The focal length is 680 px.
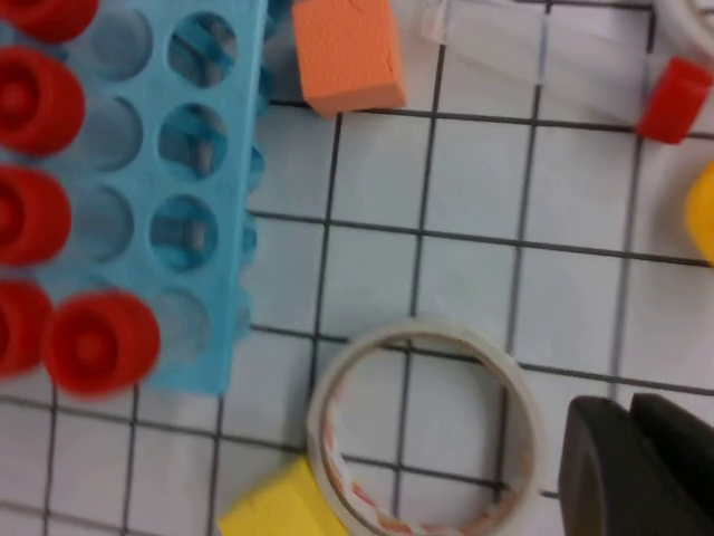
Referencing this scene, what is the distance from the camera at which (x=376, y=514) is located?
280 mm

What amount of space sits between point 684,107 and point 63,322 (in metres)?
0.22

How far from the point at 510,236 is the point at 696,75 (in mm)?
87

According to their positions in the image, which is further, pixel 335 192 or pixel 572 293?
pixel 335 192

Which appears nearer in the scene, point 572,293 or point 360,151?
point 572,293

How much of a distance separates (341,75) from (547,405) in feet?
0.50

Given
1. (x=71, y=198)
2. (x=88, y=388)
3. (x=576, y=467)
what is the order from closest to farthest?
(x=576, y=467) → (x=88, y=388) → (x=71, y=198)

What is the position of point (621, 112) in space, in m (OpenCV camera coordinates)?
(0.103, -0.065, 0.270)

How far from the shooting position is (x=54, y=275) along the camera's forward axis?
0.820 feet

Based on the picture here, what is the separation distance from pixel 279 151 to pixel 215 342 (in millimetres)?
95

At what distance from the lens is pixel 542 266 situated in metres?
0.27

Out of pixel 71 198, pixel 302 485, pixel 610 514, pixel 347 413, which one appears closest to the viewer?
pixel 610 514

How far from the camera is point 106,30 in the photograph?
24.0cm

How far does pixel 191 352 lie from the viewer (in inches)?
9.93

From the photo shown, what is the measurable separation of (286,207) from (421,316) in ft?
0.25

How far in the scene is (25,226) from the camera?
8.09 inches

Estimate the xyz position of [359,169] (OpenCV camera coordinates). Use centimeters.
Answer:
(0.0, -4.6, 29.2)

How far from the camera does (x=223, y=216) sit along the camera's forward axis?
25.2cm

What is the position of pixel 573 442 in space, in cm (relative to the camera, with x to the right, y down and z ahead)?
(3.5, 2.7, 11.1)

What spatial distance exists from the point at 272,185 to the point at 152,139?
60mm

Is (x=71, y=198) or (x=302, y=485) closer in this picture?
(x=71, y=198)

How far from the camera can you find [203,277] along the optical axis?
25.3 cm

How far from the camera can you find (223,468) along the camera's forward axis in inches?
11.96
